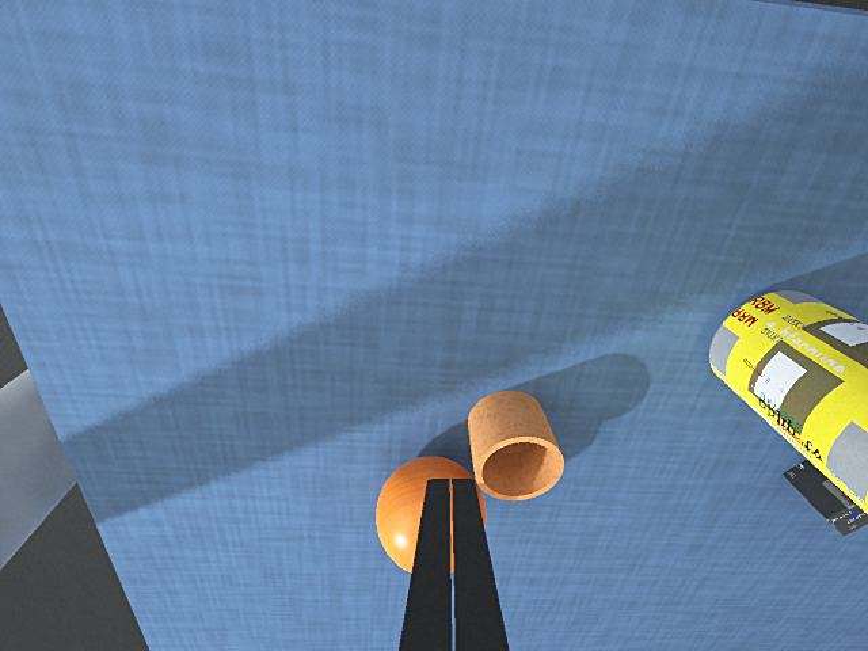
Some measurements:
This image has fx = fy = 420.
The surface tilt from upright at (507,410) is 1 degree.
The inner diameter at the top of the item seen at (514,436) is 36 mm.
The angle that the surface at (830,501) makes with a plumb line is 0 degrees.
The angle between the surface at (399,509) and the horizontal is 64 degrees.
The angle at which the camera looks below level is 61 degrees.
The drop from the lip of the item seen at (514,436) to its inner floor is 28 mm.
